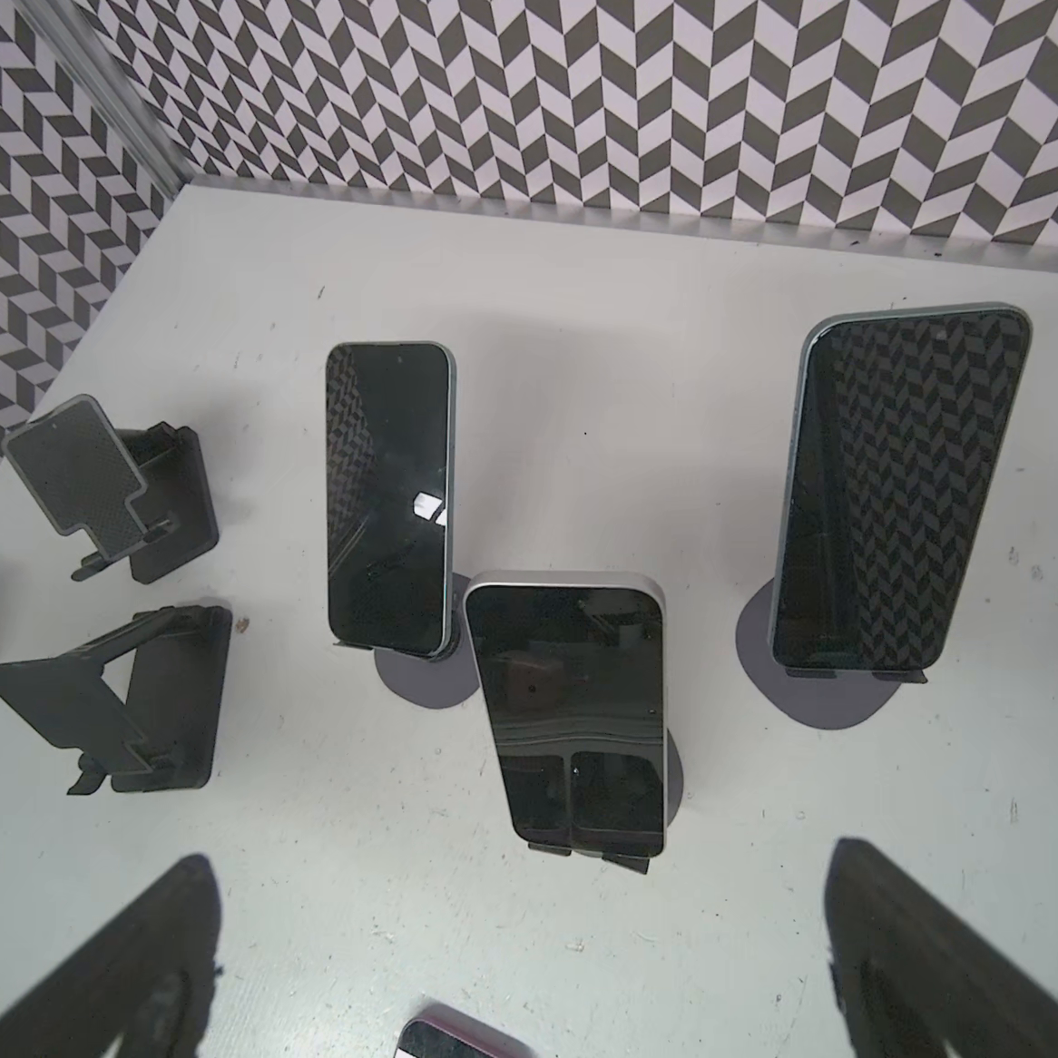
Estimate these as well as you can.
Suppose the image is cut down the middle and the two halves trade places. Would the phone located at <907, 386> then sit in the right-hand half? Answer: no
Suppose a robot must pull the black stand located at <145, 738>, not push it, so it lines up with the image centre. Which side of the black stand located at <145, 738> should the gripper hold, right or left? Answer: right
